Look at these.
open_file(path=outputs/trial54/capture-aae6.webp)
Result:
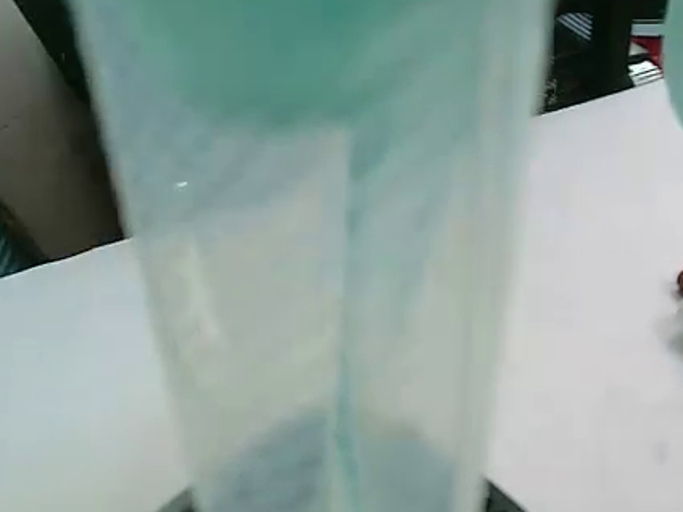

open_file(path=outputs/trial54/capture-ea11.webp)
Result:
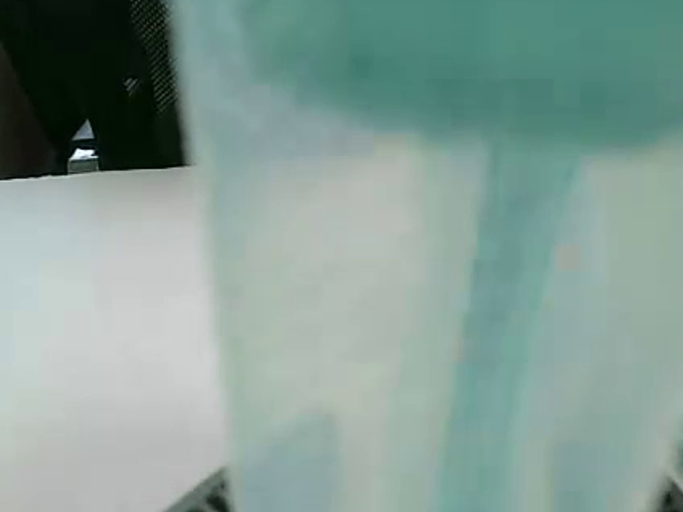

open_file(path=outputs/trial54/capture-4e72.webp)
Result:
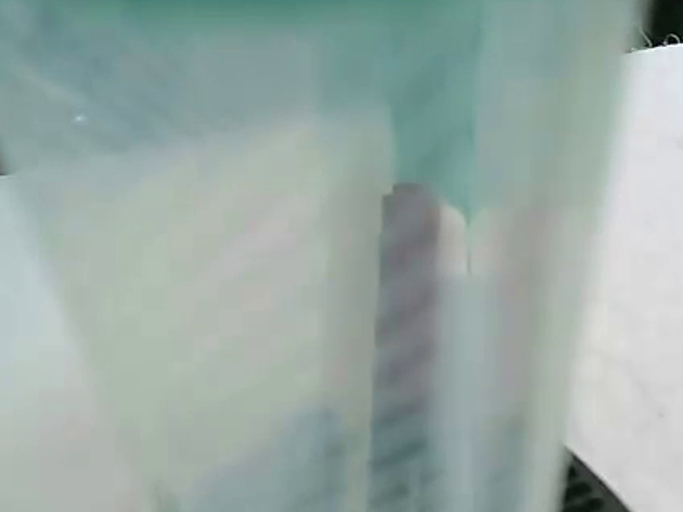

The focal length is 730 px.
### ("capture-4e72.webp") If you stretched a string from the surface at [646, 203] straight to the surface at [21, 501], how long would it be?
254mm

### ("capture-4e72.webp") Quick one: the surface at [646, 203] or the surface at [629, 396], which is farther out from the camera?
the surface at [646, 203]

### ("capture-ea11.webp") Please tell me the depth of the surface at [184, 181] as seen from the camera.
350mm

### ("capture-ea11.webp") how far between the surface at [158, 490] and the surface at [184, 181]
164mm

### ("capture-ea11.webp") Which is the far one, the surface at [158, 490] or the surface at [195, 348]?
the surface at [195, 348]

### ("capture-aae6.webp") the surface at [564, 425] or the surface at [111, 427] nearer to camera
the surface at [564, 425]

